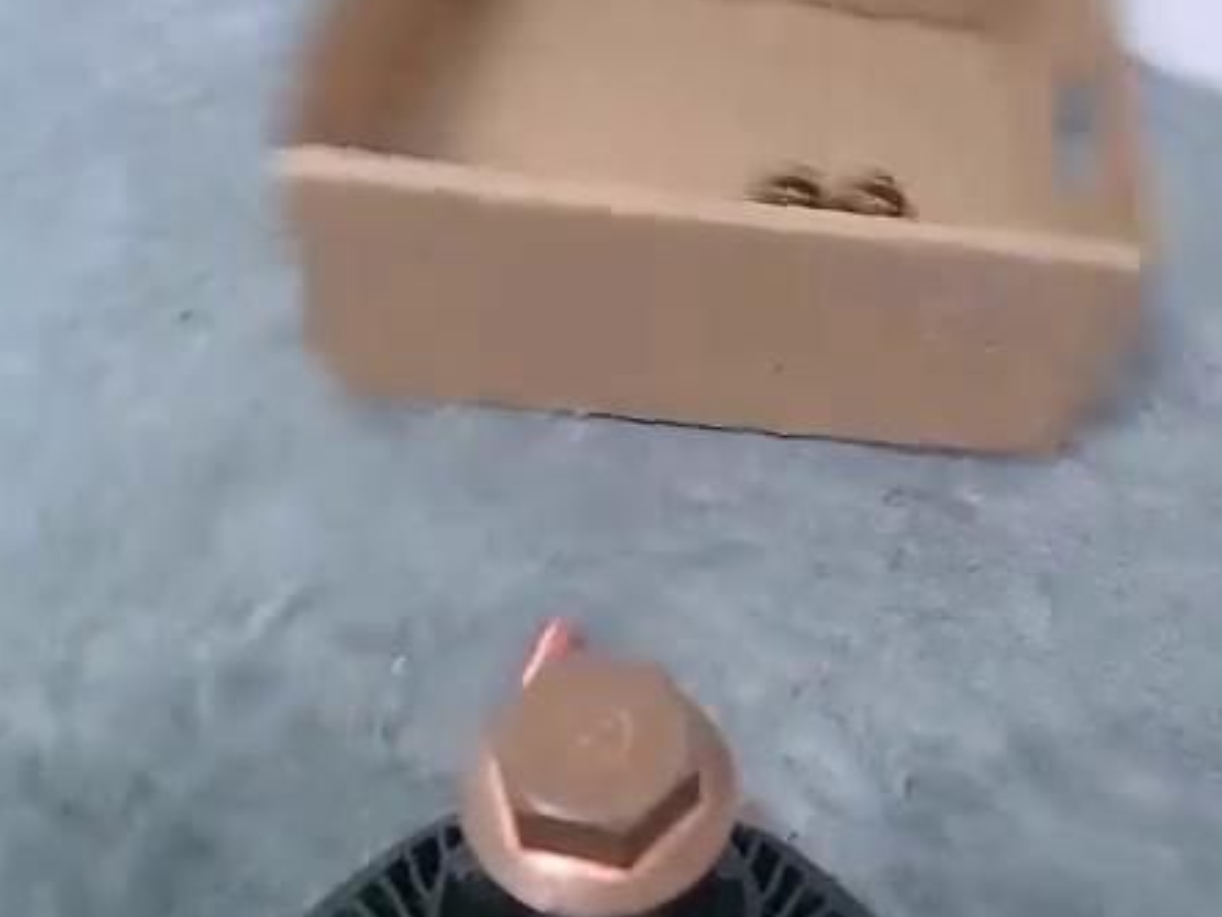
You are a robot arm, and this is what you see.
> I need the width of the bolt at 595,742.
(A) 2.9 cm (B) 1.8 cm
(B) 1.8 cm
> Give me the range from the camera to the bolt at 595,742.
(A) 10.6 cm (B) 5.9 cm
(A) 10.6 cm
